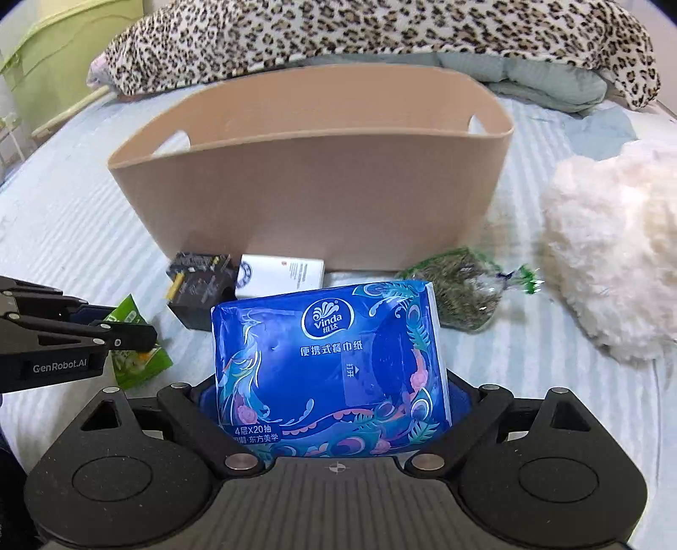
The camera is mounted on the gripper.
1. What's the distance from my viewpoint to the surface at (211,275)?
20.8 centimetres
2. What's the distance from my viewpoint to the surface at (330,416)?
9.7 centimetres
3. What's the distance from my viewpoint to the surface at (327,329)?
10.5 centimetres
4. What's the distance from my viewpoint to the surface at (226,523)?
3.9 centimetres
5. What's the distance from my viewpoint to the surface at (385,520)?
4.3 centimetres
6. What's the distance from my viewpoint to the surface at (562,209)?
16.1 centimetres
